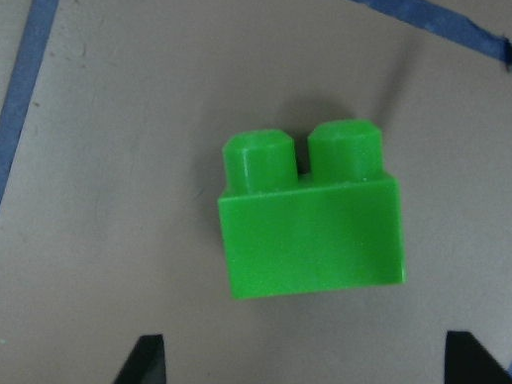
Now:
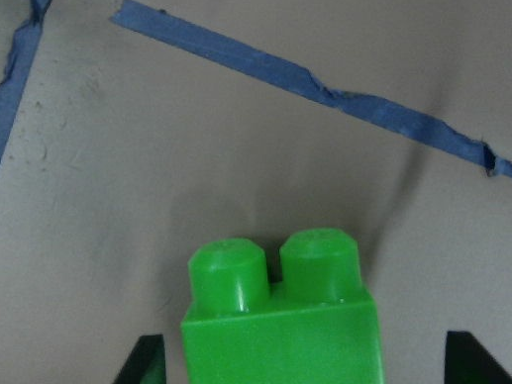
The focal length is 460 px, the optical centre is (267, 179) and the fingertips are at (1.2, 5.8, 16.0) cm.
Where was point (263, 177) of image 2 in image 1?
[292, 73]
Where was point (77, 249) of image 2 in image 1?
[116, 143]
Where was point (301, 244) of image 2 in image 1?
[328, 130]
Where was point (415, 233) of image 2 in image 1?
[435, 127]
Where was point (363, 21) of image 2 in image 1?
out of view
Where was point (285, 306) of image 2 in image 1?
[312, 185]
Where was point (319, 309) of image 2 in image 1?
[344, 186]
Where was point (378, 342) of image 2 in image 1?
[399, 217]
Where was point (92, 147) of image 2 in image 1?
[129, 44]
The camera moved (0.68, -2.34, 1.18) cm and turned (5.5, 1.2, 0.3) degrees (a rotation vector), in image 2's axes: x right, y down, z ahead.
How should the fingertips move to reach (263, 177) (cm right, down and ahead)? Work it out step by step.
Same point in image 1: (292, 73)
Lens distortion: small
Without the rotation = (292, 73) rotated by (-5.5, -1.2, -0.3) degrees = (282, 119)
Parallax in y = 119 - 177 = -58 px
Pixels from centre = 119 - 179 = -60 px
Depth = (focal length × move down - pixels from centre × move ahead) / parallax = (460 × (-2.34) - (-60) × 1.18) / (-58) = (-1076.4 - (-70.8)) / (-58) = -1005.6 / (-58) = 17.3 cm
Right of the camera = (x - centre x) × depth / focal length = (263 - 267) × 17.3 / 460 = -0.2 cm
Down from the camera = (y - centre y) × depth / focal length = (177 - 179) × 17.3 / 460 = -0.1 cm
Offset = (right, down, depth) - fingertips = (-0.2, -0.1, 17.3) - (1.2, 5.8, 16.0) = (-1.4, -5.9, 1.3) cm
If I closed now, would that point be between the fingertips? no
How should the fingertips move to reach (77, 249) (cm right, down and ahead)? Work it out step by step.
Same point in image 1: (116, 143)
Lens distortion: small
Without the rotation = (116, 143) rotated by (-5.5, -1.2, -0.3) degrees = (106, 188)
Parallax in y = 188 - 249 = -61 px
Pixels from centre = 188 - 179 = 9 px
Depth = (focal length × move down - pixels from centre × move ahead) / parallax = (460 × (-2.34) - 9 × 1.18) / (-61) = (-1076.4 - 10.62) / (-61) = -1087.02 / (-61) = 17.8 cm
Right of the camera = (x - centre x) × depth / focal length = (77 - 267) × 17.8 / 460 = -7.4 cm
Down from the camera = (y - centre y) × depth / focal length = (249 - 179) × 17.8 / 460 = 2.7 cm
Offset = (right, down, depth) - fingertips = (-7.4, 2.7, 17.8) - (1.2, 5.8, 16.0) = (-8.6, -3.1, 1.8) cm
If I closed now, would that point be between the fingertips? no
